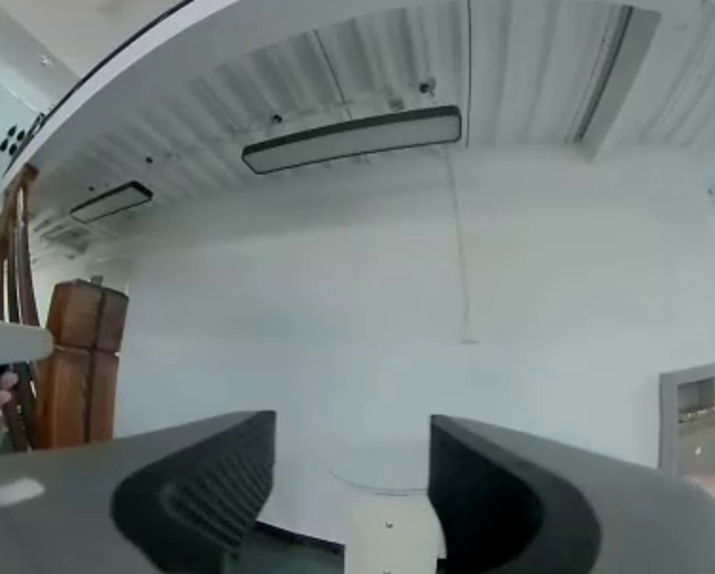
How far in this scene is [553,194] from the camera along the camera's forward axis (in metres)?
1.512

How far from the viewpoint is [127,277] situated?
2357 millimetres

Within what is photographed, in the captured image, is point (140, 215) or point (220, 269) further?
point (140, 215)

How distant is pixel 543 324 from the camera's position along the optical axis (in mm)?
1357

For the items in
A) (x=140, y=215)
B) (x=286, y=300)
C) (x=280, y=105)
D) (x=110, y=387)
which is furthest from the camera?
(x=140, y=215)

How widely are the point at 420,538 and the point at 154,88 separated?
225.2 cm

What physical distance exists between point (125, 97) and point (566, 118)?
252.0cm

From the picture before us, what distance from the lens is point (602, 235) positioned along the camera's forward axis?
1.369m

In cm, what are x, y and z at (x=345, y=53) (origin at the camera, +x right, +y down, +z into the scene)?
(-5.7, -113.0, 114.1)

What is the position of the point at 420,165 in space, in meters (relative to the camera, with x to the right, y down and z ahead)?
(0.431, -0.818, 1.806)

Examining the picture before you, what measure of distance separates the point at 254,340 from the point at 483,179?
1810mm

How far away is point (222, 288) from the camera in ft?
6.476

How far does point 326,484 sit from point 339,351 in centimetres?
76.7

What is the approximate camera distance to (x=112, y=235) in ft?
8.674

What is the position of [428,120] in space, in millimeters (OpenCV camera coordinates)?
(321, -745, 1142)

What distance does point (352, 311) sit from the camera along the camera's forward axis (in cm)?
166.2

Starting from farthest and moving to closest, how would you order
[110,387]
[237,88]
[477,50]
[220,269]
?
[220,269] > [237,88] > [477,50] > [110,387]

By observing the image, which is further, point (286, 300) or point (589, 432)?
point (286, 300)

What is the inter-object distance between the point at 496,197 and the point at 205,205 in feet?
7.642

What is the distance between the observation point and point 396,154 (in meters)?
1.862

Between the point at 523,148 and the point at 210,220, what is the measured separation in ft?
8.058

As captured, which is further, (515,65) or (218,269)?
(218,269)

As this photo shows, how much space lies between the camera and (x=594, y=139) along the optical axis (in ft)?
4.428
